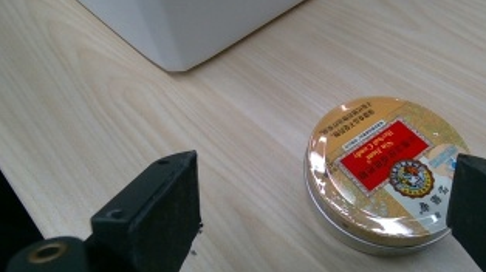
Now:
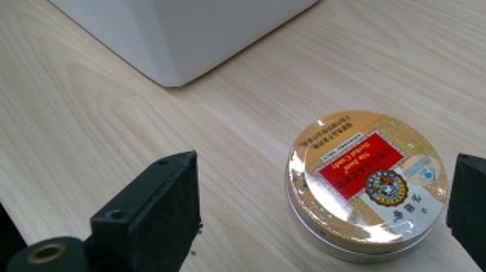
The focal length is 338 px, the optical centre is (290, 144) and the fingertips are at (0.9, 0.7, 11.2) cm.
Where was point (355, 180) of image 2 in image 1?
[379, 169]
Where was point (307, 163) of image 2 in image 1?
[327, 151]
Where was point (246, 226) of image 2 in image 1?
[263, 216]
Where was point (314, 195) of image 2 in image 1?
[335, 185]
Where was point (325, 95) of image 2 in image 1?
[343, 80]
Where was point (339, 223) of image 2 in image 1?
[362, 215]
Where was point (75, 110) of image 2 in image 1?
[85, 96]
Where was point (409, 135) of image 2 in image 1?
[434, 123]
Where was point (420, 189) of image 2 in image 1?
[446, 180]
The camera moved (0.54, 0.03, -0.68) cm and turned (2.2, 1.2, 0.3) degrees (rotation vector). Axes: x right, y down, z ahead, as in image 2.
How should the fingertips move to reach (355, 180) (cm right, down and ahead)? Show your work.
In image 1: (379, 169)
Lens distortion: small
Without the rotation = (379, 169) rotated by (-2.2, -1.2, -0.3) degrees = (372, 181)
Disparity in x = 372 − 355 = 17 px
Pixels from centre = 372 − 290 = 82 px
Depth = (focal length × move right − pixels from centre × move ahead) / disparity = (338 × 0.54 − 82 × (-0.68)) / 17 = (182.52 − (-55.76)) / 17 = 238.28 / 17 = 14.0 cm
Right of the camera = (x − centre x) × depth / focal length = (355 − 290) × 14.0 / 338 = 2.7 cm
Down from the camera = (y − centre y) × depth / focal length = (180 − 144) × 14.0 / 338 = 1.5 cm
From the fingertips = (right, down, depth) − fingertips = (2.7, 1.5, 14.0) − (0.9, 0.7, 11.2) = (1.8, 0.8, 2.8) cm
Between the fingers? no
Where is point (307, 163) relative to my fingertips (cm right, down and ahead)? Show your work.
In image 1: (327, 151)
Lens distortion: small
Without the rotation = (327, 151) rotated by (-2.2, -1.2, -0.3) degrees = (320, 164)
Disparity in x = 320 − 307 = 13 px
Pixels from centre = 320 − 290 = 30 px
Depth = (focal length × move right − pixels from centre × move ahead) / disparity = (338 × 0.54 − 30 × (-0.68)) / 13 = (182.52 − (-20.4)) / 13 = 202.92 / 13 = 15.6 cm
Right of the camera = (x − centre x) × depth / focal length = (307 − 290) × 15.6 / 338 = 0.8 cm
Down from the camera = (y − centre y) × depth / focal length = (163 − 144) × 15.6 / 338 = 0.9 cm
From the fingertips = (right, down, depth) − fingertips = (0.8, 0.9, 15.6) − (0.9, 0.7, 11.2) = (-0.1, 0.2, 4.4) cm
Between the fingers? no
